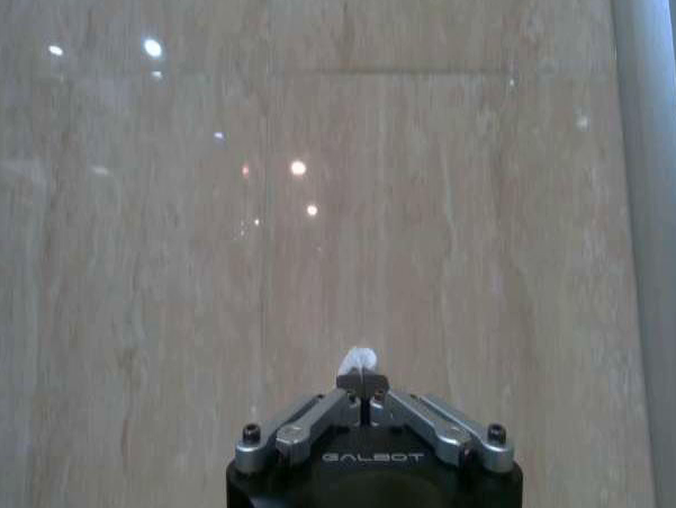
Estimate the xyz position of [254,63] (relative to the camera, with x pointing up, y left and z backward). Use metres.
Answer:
(0.108, 0.063, -0.279)

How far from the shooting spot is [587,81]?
0.269 meters

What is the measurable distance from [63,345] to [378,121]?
0.254m

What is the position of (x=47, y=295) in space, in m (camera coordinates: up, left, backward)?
(-0.022, 0.207, -0.260)

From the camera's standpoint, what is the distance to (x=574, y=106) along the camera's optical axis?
0.873ft

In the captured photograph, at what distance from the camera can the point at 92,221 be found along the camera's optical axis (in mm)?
266

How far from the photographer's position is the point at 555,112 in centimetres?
26.6

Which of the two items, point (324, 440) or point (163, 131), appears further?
point (163, 131)

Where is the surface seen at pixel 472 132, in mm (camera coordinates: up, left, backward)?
(67, -100, -266)

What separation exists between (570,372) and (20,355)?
38.0cm

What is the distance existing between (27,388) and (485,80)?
0.366 meters

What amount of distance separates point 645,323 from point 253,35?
320 millimetres

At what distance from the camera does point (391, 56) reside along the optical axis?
27.6cm

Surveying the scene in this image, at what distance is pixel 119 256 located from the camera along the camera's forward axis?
0.858 feet

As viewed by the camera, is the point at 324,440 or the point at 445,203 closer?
the point at 324,440

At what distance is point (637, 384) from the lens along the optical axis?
0.238m

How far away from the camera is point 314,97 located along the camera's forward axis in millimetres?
273

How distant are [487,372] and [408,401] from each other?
0.108 m

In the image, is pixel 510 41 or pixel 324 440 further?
pixel 510 41

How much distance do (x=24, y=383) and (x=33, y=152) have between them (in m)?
0.127

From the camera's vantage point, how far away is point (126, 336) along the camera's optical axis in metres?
0.253
